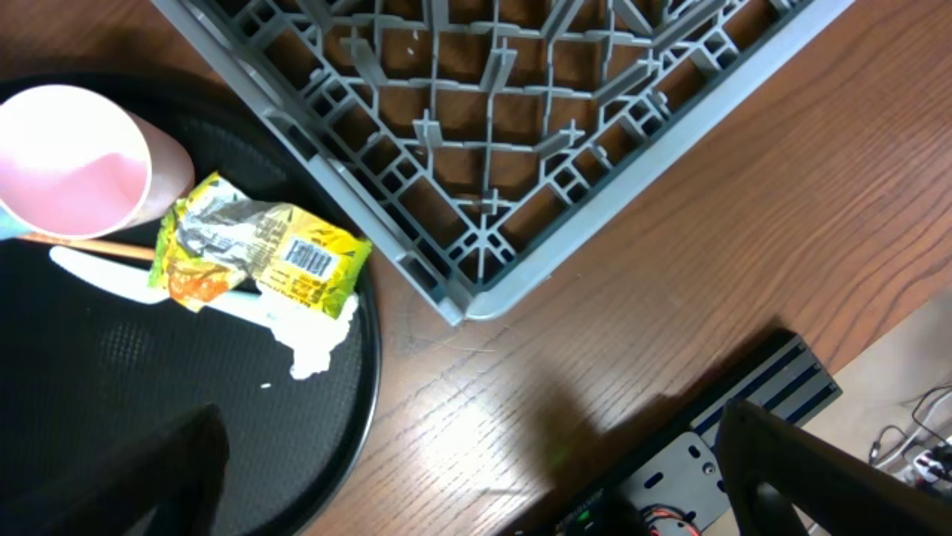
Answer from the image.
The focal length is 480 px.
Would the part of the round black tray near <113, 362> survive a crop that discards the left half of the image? no
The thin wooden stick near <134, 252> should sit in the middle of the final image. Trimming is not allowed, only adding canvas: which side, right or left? left
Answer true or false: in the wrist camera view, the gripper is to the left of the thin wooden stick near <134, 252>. false
